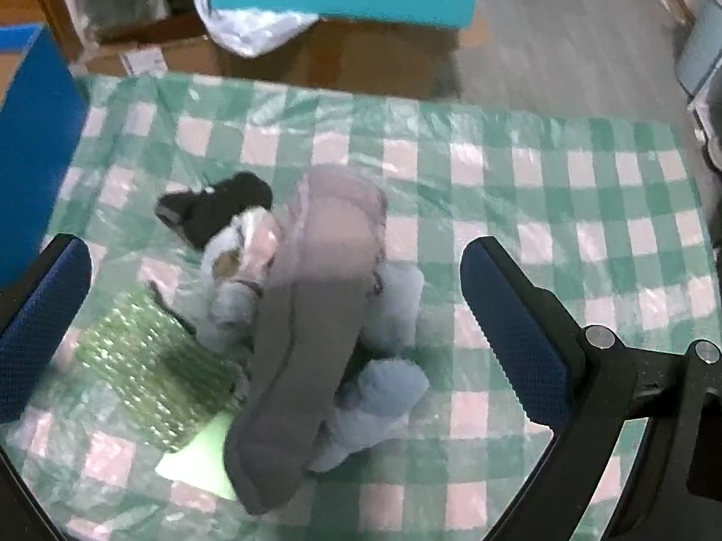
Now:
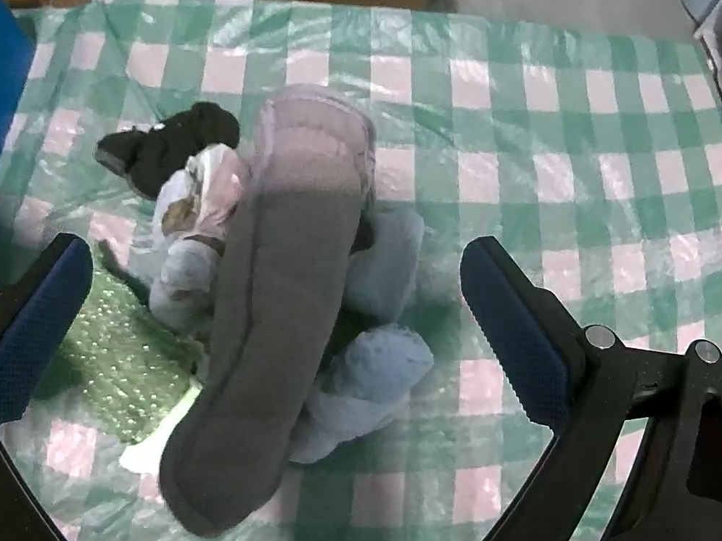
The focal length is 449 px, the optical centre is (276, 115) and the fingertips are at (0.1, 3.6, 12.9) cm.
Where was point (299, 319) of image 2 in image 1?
[328, 341]
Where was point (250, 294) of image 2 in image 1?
[293, 317]
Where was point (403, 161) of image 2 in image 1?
[408, 227]
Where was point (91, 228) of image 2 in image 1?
[140, 270]
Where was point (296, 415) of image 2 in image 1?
[318, 426]
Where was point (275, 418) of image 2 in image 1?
[312, 416]
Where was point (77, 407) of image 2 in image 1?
[118, 422]
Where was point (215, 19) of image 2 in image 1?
[253, 101]
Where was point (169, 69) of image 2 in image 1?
[213, 141]
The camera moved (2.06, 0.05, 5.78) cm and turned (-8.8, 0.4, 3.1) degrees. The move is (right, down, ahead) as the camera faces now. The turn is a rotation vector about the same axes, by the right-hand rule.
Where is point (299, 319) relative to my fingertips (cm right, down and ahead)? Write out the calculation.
Same point in image 1: (328, 341)
Lens distortion: too large to triangulate
Estimated depth ≈ 14.7 cm
Right of the camera ≈ 0.8 cm
Down from the camera ≈ 7.2 cm
Offset = (right, down, depth) - fingertips = (0.8, 7.2, 14.7) - (0.1, 3.6, 12.9) = (0.7, 3.6, 1.8) cm
If I closed now, would that point be between the fingertips? no
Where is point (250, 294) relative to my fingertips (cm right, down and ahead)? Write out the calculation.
Same point in image 1: (293, 317)
Lens distortion: too large to triangulate
Estimated depth ≈ 15.9 cm
Right of the camera ≈ -1.0 cm
Down from the camera ≈ 6.7 cm
Offset = (right, down, depth) - fingertips = (-1.0, 6.7, 15.9) - (0.1, 3.6, 12.9) = (-1.1, 3.1, 3.0) cm
If I closed now, would that point be between the fingertips? no
